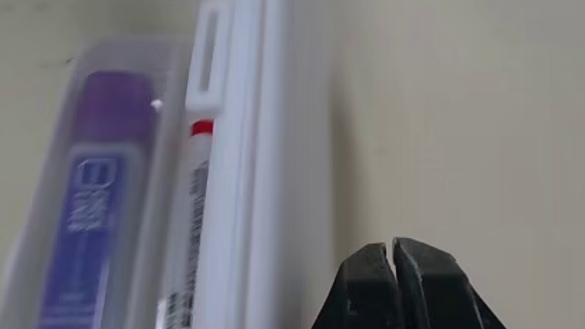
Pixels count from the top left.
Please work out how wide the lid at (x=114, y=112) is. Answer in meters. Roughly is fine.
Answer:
Probably around 0.03 meters.
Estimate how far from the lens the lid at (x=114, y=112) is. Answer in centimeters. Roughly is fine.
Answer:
Close to 21 centimeters.
